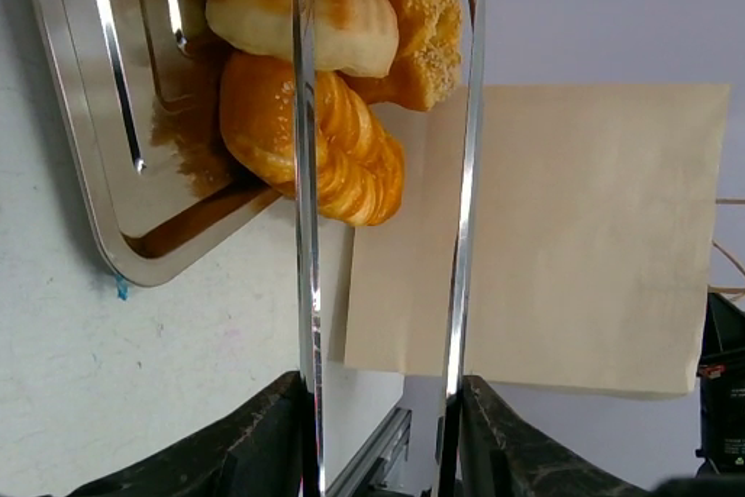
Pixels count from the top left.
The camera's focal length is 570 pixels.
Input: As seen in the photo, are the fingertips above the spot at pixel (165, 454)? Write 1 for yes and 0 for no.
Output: 1
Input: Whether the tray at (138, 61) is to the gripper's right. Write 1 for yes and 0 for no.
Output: 0
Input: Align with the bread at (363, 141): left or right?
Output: left
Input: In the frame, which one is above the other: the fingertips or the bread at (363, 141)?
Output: the bread at (363, 141)
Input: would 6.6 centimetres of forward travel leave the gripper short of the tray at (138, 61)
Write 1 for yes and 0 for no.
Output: 1
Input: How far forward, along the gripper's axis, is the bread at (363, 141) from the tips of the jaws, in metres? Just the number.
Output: 0.266
